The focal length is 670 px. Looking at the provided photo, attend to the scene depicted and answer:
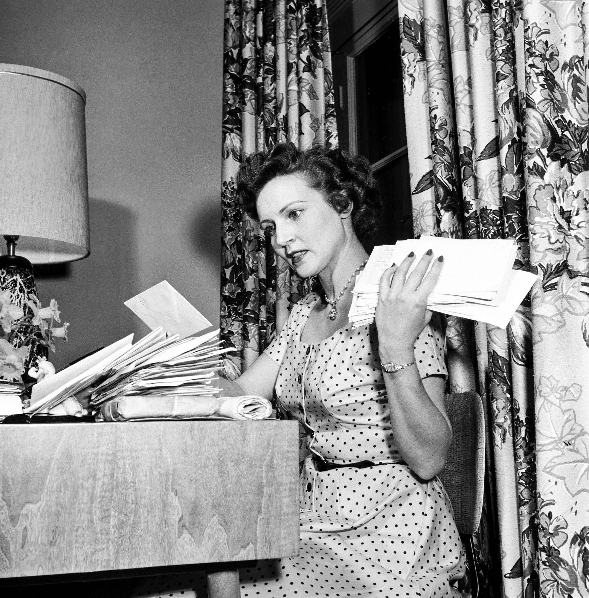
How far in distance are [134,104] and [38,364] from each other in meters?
1.49

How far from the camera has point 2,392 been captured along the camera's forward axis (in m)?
0.84

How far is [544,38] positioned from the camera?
1.19 metres

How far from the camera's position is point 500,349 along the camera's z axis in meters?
1.29

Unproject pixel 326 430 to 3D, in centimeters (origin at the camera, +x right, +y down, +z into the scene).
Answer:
(6, 26, 134)

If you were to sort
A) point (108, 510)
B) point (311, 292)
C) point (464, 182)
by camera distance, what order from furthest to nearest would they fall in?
point (311, 292) → point (464, 182) → point (108, 510)

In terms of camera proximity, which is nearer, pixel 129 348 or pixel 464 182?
pixel 129 348

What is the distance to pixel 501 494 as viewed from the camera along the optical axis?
1.27m

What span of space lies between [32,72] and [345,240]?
921mm

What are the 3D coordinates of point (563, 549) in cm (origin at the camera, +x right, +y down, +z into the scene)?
(43, 40, 108)

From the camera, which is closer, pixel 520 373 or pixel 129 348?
pixel 129 348

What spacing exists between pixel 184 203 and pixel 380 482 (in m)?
1.74

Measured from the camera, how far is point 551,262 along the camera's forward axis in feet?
3.75

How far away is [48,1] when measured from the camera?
2.57 m

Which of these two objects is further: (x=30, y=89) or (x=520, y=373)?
(x=30, y=89)

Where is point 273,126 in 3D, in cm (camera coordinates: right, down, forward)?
(-8, -63, 243)

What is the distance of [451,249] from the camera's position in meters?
1.05

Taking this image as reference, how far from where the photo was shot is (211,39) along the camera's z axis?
9.25ft

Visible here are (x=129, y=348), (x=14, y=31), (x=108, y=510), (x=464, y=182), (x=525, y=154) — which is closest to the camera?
(x=108, y=510)

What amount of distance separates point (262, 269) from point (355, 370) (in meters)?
1.12

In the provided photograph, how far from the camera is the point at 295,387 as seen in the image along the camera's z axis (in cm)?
147

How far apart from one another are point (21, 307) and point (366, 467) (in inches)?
37.3

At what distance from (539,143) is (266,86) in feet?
4.87
